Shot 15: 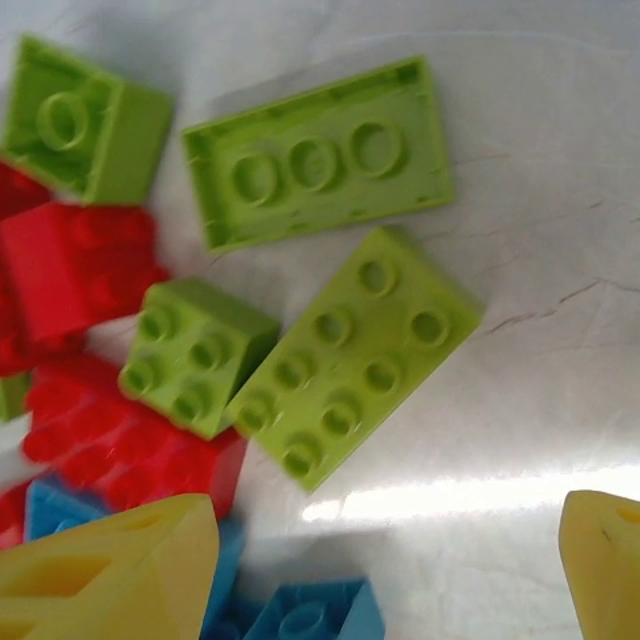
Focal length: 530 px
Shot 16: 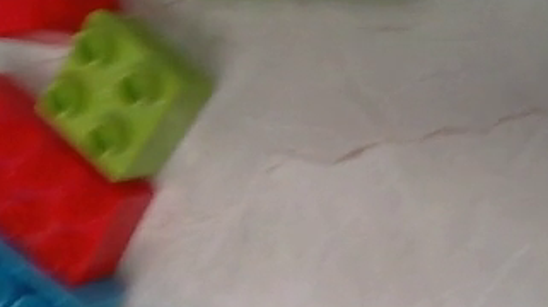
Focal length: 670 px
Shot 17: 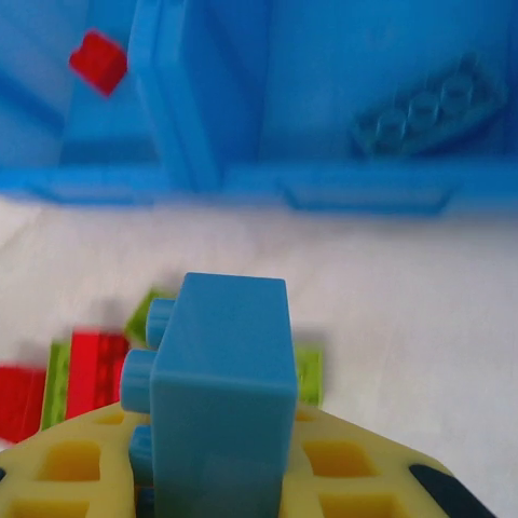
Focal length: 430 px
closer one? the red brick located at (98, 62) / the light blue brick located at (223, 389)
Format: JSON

{"estimate": "light blue brick"}

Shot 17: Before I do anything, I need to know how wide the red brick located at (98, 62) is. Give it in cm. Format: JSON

{"estimate_cm": 3.6}

